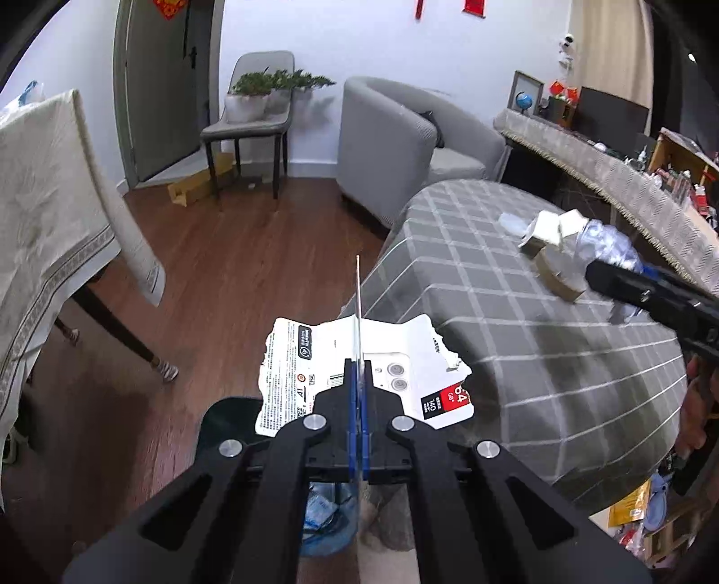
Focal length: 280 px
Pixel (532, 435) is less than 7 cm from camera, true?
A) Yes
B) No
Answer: B
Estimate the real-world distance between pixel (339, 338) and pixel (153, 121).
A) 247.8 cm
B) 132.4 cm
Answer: A
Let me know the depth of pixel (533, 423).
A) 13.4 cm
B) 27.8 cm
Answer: A
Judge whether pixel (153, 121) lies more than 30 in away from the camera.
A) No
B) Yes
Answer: B
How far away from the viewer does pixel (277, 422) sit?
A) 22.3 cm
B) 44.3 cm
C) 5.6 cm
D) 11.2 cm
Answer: D
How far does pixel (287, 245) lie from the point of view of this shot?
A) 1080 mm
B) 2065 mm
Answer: A
